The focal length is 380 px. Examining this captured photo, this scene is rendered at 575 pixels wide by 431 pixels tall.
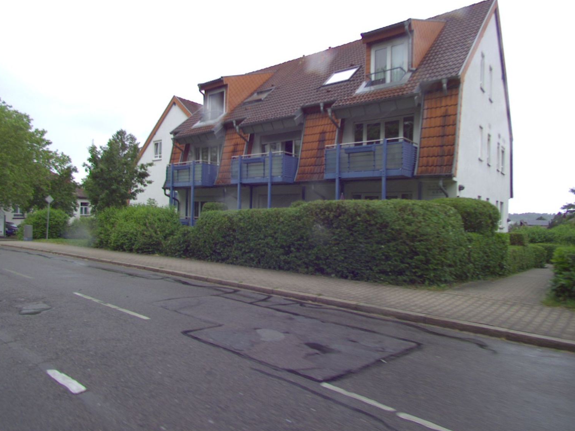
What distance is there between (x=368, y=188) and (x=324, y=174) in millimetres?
1962

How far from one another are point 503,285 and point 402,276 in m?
2.84

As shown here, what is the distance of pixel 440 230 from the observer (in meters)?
8.91

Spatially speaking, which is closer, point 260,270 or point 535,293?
point 535,293

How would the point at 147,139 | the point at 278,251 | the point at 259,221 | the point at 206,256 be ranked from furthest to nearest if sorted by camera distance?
the point at 147,139 > the point at 206,256 > the point at 259,221 > the point at 278,251

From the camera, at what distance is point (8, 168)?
33.6m

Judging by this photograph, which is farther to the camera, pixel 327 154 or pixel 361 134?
pixel 361 134

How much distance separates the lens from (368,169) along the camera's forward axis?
13.1m

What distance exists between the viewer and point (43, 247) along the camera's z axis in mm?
21473

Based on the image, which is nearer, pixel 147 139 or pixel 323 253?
pixel 323 253

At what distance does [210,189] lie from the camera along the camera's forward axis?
778 inches

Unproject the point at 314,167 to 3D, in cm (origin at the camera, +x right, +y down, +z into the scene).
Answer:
(107, -187, 1546)

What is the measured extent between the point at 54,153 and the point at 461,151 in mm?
37240

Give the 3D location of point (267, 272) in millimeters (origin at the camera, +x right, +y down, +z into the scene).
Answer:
(-602, 1634, 11370)

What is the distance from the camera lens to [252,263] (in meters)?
12.0

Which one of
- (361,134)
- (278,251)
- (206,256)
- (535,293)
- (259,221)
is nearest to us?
(535,293)

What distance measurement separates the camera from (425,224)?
8925mm

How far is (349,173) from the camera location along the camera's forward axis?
1521 centimetres

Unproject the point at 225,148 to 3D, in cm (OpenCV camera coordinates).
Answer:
(-316, -325, 1902)

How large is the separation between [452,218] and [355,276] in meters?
2.76

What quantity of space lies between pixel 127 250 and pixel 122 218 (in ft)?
8.02

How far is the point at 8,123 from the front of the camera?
36.7 metres

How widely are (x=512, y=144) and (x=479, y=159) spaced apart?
8418 mm
